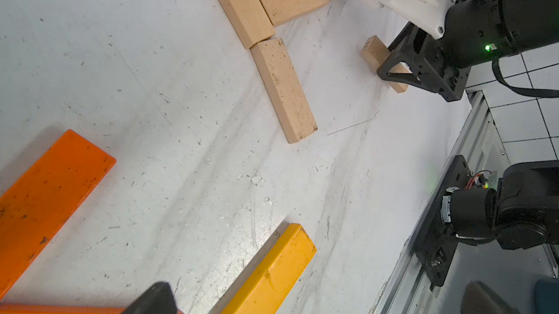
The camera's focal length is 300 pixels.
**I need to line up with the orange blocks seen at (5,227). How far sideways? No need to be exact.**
145 mm to the left

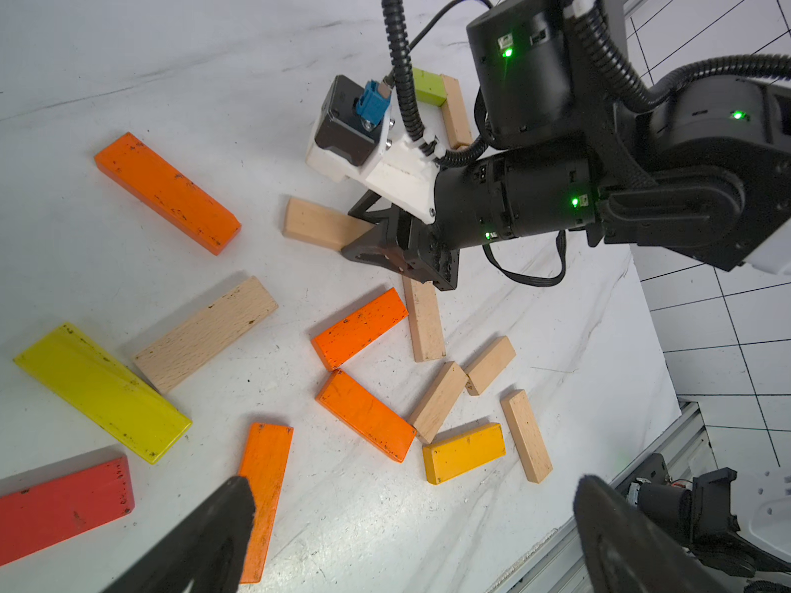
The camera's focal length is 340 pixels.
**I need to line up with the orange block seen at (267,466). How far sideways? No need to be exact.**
93 mm to the left

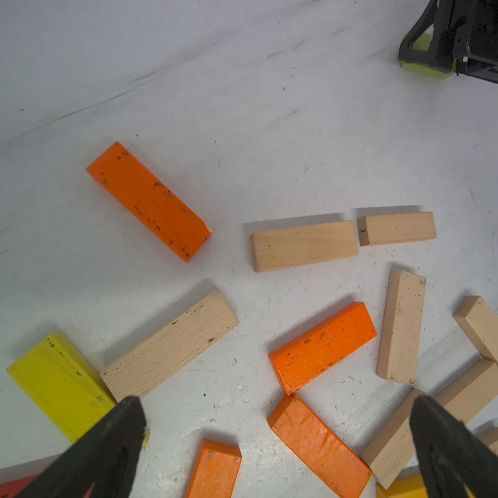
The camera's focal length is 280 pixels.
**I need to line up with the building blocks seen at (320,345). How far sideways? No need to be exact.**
41 mm to the right

